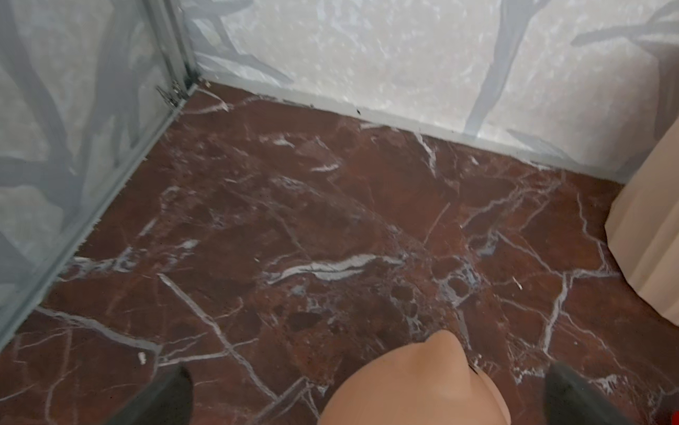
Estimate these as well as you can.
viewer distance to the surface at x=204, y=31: 43 cm
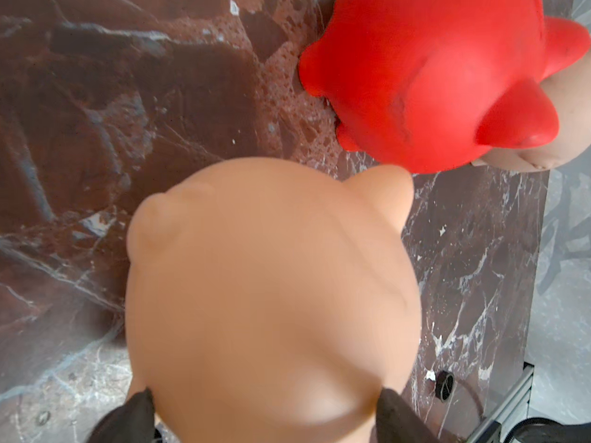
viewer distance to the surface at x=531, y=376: 73 cm
